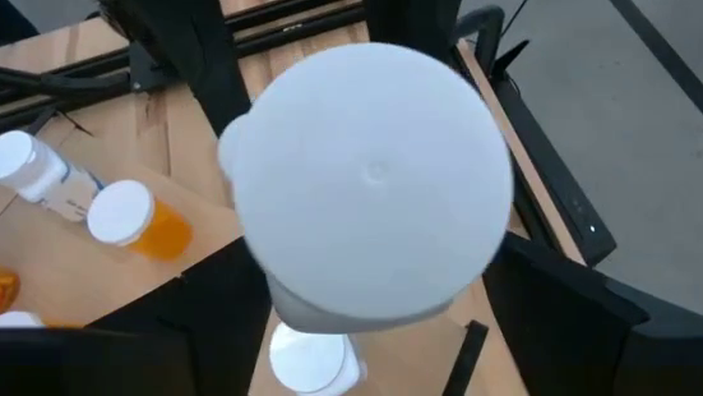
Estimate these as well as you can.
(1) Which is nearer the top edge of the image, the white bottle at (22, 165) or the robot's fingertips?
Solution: the white bottle at (22, 165)
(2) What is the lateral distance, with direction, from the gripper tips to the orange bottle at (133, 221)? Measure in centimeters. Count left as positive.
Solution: 15.0
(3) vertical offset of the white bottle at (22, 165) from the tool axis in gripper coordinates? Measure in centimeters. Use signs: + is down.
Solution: 4.3
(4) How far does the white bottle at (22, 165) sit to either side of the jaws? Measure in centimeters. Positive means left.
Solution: 23.5
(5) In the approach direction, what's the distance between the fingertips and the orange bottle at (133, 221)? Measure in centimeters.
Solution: 14.6
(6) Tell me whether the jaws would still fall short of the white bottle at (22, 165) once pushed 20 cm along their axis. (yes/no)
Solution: no
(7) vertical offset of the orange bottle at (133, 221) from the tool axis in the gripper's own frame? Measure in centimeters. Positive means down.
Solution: 7.3
